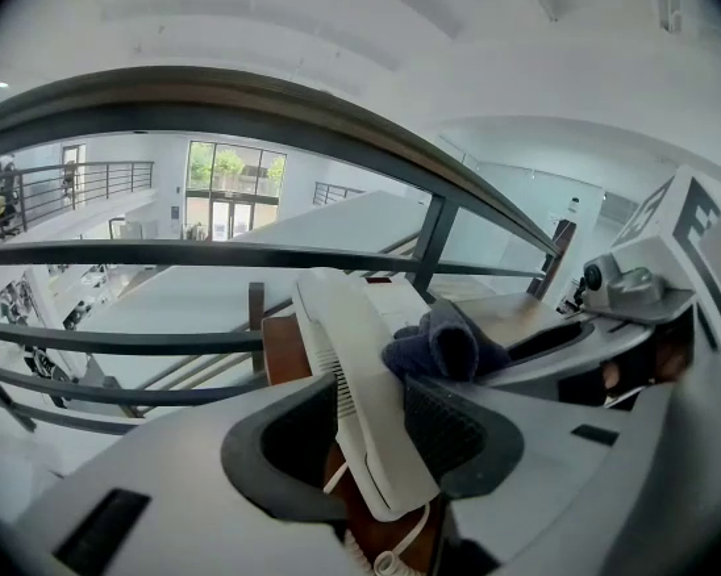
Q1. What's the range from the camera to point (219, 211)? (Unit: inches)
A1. about 280.9 inches

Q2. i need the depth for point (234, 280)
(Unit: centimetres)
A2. about 187.2 centimetres

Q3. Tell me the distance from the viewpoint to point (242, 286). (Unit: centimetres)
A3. about 192.2 centimetres

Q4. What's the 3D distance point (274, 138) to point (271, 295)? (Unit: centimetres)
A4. about 210.6 centimetres

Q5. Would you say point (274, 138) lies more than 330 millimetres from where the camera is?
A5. no

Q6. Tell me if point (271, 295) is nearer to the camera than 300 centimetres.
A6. yes

